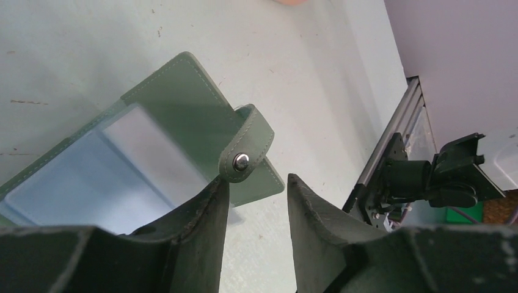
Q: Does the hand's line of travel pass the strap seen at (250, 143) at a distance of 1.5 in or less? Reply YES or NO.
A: YES
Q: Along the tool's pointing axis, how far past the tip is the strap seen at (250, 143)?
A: Approx. 0.006 m
